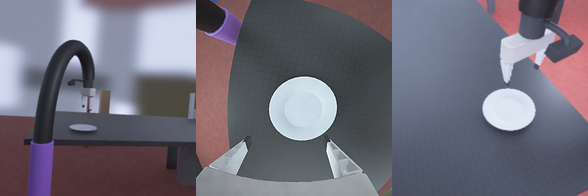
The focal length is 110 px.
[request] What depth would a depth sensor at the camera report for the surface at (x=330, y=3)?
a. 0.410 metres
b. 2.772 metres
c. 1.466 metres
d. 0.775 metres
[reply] d
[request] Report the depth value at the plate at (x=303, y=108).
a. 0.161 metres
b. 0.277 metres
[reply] b
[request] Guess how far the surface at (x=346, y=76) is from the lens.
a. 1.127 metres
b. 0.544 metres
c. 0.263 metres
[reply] c
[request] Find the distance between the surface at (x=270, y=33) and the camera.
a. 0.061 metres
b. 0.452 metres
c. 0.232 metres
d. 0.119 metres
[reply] c
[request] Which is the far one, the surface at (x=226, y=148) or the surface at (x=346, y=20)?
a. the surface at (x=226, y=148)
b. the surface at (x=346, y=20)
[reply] a
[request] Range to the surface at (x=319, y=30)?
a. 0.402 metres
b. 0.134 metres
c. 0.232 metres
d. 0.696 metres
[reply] c
